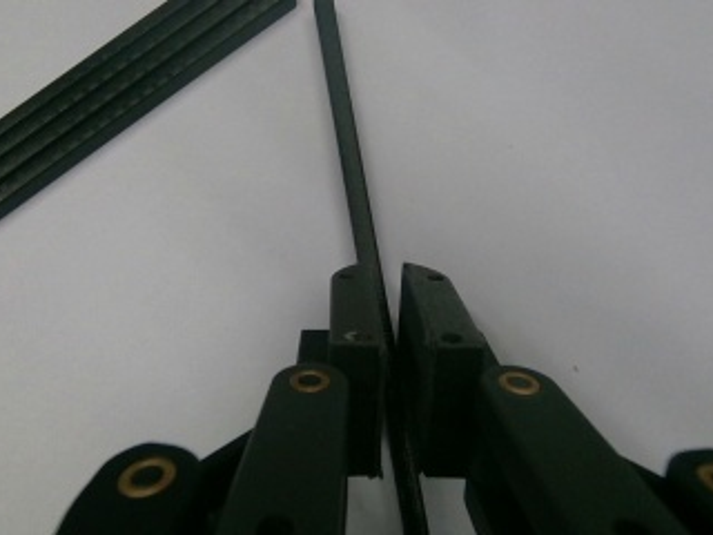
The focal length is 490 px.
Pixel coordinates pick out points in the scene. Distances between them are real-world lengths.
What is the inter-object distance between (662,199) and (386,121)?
0.076m

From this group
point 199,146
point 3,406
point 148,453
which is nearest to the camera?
point 148,453

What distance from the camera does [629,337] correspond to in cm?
11.7

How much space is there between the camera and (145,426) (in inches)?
4.23

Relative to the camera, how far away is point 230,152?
0.430 feet

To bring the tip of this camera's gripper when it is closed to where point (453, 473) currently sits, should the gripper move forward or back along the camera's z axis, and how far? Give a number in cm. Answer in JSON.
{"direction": "back", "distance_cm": 3.7}

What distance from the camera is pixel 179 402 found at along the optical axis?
10.9cm

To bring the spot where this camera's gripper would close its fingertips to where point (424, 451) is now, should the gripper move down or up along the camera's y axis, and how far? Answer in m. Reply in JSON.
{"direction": "down", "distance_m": 0.022}

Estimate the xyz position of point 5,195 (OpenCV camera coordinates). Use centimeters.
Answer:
(-9.1, -1.9, 12.1)

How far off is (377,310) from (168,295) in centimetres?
6.0

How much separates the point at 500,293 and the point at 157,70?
0.366 ft

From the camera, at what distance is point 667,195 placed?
12.9 cm

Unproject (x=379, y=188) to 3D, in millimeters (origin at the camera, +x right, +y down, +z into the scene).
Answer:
(6, -21, 128)

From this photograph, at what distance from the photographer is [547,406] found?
0.064 m

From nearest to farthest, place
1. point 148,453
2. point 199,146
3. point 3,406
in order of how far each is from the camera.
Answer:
point 148,453
point 3,406
point 199,146

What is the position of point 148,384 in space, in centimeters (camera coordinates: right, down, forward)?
(-4.8, 2.7, 11.1)

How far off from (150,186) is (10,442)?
6.9cm

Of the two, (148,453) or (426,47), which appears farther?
(426,47)

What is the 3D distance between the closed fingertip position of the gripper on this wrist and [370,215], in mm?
24

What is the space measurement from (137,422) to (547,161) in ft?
0.400

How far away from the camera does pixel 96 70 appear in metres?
0.134

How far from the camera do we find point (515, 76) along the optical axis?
0.141 metres

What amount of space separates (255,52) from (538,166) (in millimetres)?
87

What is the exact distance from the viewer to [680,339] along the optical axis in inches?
4.61

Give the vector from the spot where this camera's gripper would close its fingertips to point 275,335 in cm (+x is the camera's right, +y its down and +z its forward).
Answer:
(-2.4, 1.0, 0.2)

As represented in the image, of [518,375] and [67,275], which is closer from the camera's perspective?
[518,375]

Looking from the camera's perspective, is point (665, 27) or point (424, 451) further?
point (665, 27)
